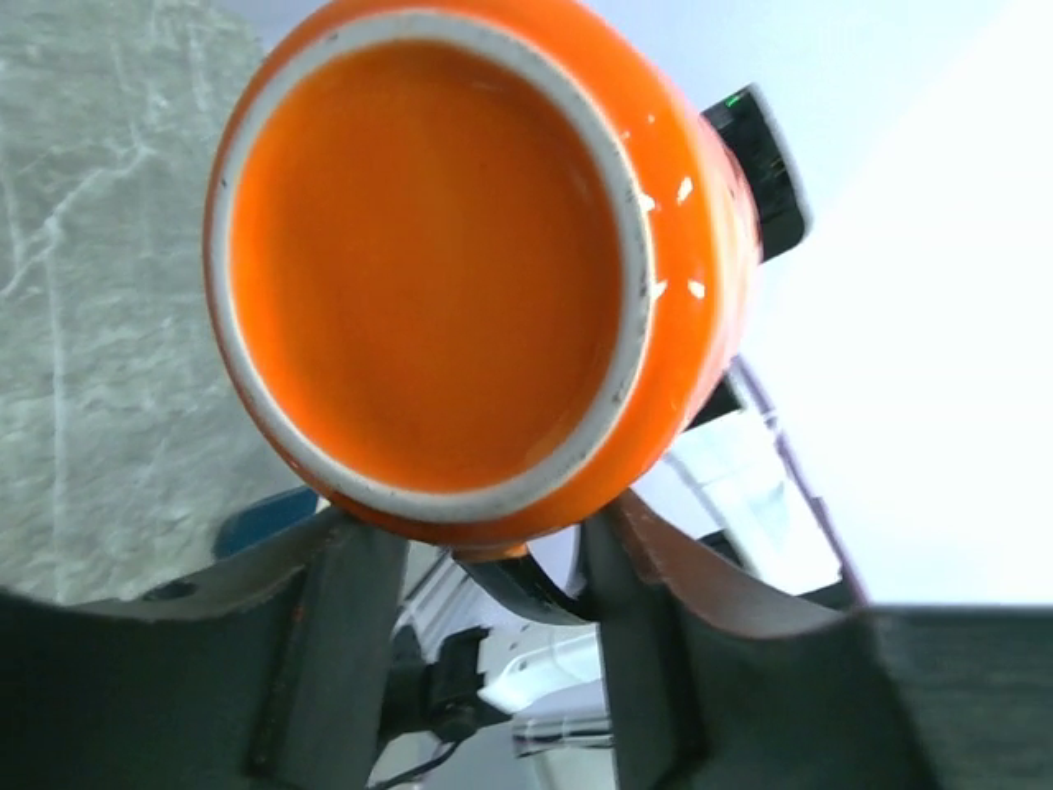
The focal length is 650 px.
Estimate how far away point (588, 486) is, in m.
0.085
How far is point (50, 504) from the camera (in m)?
0.401
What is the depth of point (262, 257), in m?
0.095
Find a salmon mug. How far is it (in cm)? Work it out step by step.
Pixel: (484, 239)
Edges: (316, 489), (614, 32)
Span in pixels = √((614 − 316)² + (489 − 32)²) = 546 px
True span ≈ 7.5 cm
Distance = focal length × true span / span in pixels = 650 × 7.5 / 546 = 8.9 cm
